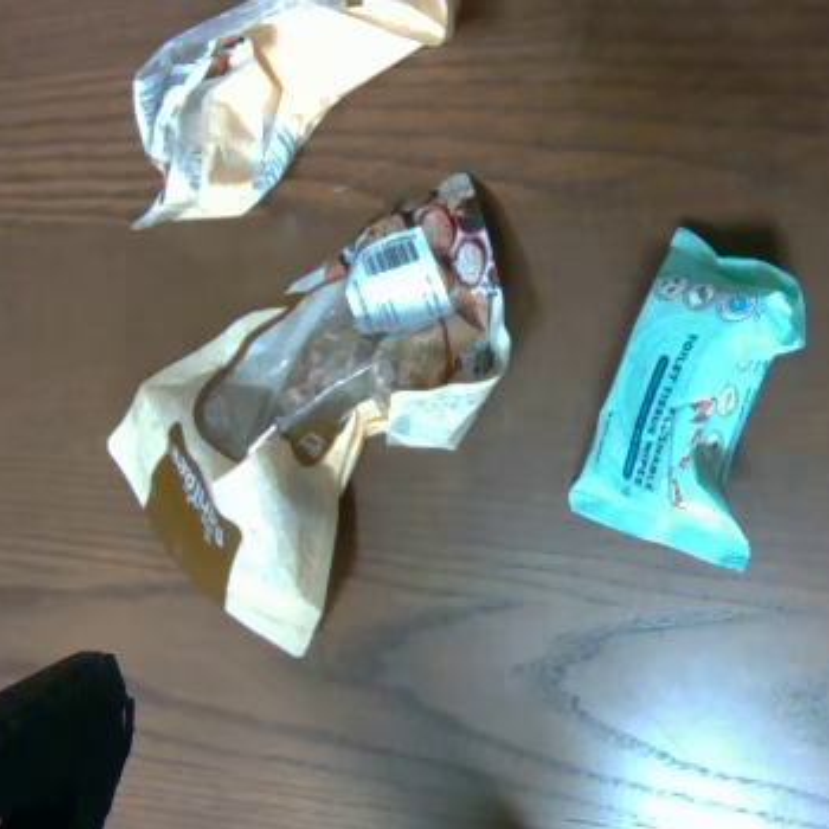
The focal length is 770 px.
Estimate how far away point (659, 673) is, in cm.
33.4
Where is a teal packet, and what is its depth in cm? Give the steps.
Pixel: (725, 309)
Edges: (652, 541), (761, 260)
Span in pixels = sqrt((761 - 652)**2 + (541 - 260)**2) = 301 px
Physical span ~ 11.4 cm
Depth = focal length * physical span / span in pixels = 770 * 11.4 / 301 = 29.2 cm
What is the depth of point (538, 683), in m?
0.346
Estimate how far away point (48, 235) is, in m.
0.401
